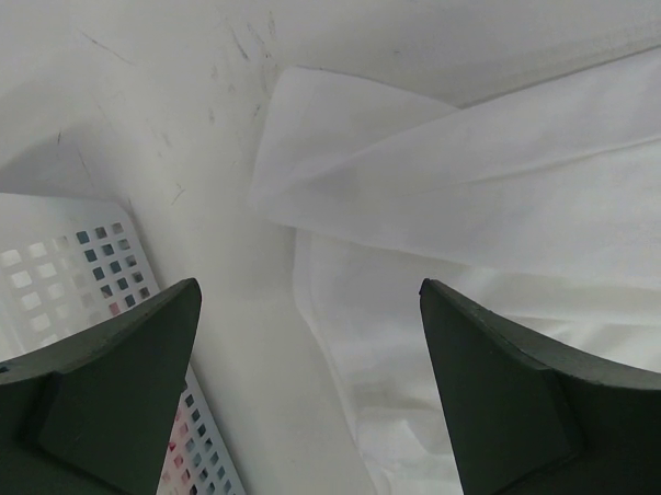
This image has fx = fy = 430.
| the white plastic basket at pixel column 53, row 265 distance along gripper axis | 3.9 centimeters. |
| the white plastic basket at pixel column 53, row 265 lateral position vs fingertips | Left: 12.4 centimeters. |
